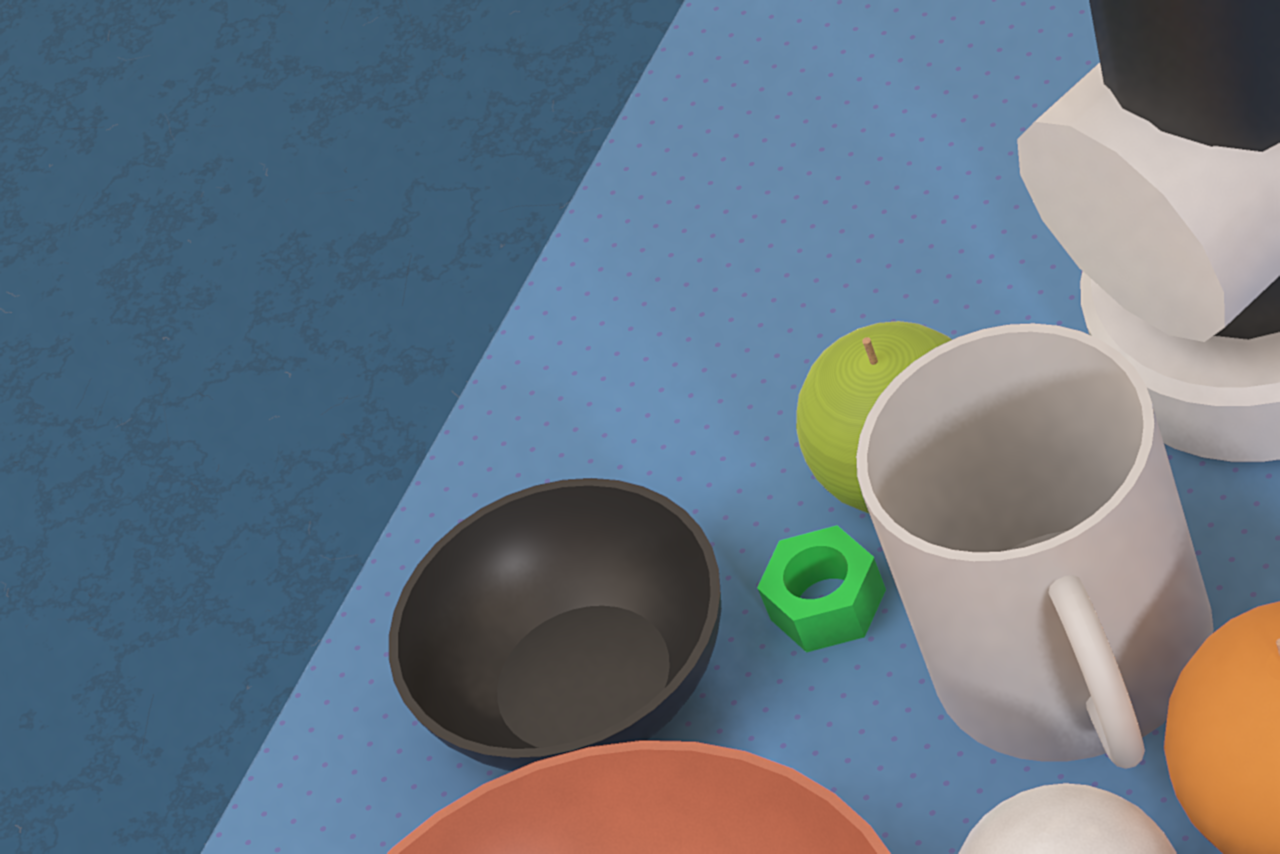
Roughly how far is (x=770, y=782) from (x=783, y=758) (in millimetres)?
73

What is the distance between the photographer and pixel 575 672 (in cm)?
136.6

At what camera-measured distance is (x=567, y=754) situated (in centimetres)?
127.6

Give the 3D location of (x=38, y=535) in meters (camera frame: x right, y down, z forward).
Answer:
(-0.344, 0.062, 2.531)

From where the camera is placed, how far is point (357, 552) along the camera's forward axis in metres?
2.457

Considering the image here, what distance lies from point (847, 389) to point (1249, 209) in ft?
0.464

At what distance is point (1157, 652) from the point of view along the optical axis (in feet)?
4.197

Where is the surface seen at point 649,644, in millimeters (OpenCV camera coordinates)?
(3, 67, 1366)

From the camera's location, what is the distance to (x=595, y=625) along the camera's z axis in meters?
1.376

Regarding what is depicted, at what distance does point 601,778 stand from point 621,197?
0.283m

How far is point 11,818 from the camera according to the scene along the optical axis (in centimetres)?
240.3

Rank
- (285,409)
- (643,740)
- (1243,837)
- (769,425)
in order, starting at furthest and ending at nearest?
(285,409), (769,425), (643,740), (1243,837)

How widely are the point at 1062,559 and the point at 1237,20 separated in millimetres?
157

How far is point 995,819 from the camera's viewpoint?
122.0cm

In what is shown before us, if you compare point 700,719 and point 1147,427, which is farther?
point 700,719

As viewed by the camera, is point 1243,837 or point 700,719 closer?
point 1243,837

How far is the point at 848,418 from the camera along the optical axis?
1.339 metres
